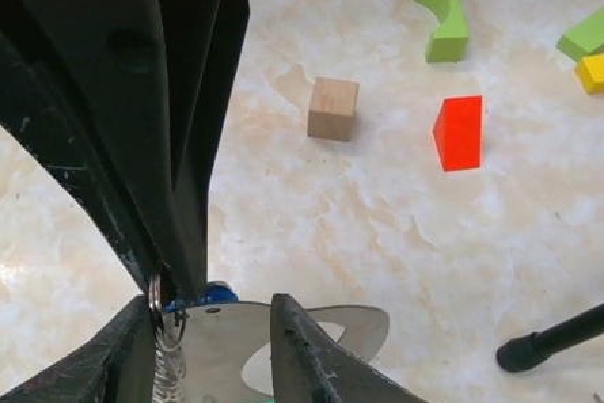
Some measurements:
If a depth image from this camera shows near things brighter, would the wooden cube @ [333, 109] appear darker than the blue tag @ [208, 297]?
yes

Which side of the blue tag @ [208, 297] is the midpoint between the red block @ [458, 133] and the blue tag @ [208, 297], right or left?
right

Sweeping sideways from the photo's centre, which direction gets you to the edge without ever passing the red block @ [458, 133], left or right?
left

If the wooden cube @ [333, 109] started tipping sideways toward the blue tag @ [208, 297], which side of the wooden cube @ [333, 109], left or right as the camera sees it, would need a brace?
left

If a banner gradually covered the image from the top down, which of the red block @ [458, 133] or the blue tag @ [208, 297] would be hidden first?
the red block

